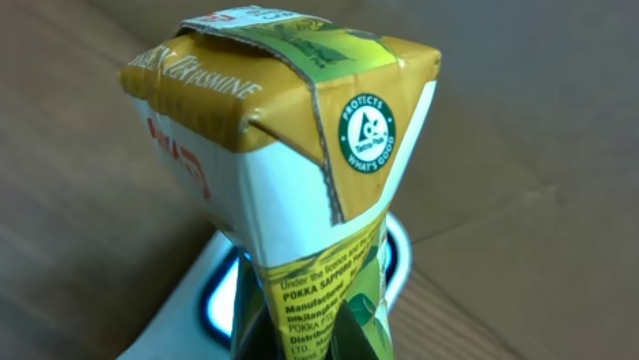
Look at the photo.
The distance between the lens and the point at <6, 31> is 0.243 m.
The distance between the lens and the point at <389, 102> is 0.065 m.
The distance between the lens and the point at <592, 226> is 0.264 m.
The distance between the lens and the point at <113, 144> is 0.252 m.
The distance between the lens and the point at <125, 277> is 0.228 m.
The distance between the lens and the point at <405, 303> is 0.318 m.
